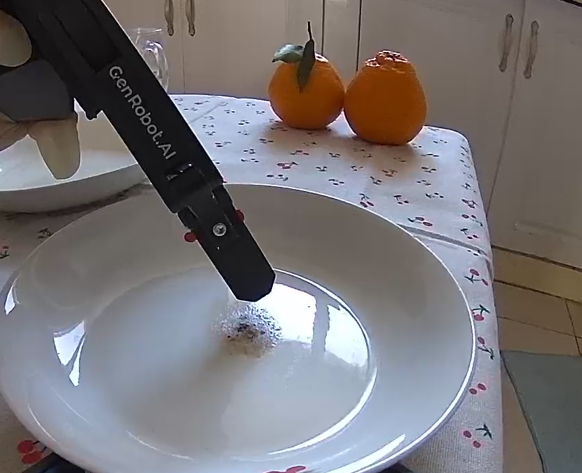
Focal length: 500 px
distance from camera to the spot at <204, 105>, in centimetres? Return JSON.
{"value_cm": 57.6}

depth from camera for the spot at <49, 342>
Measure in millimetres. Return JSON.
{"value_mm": 154}

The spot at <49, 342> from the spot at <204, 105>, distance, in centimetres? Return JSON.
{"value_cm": 46.3}

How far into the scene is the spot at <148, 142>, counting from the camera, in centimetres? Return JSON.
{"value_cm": 14.8}

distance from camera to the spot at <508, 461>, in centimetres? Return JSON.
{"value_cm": 79.3}

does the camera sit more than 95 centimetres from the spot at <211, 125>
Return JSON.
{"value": false}

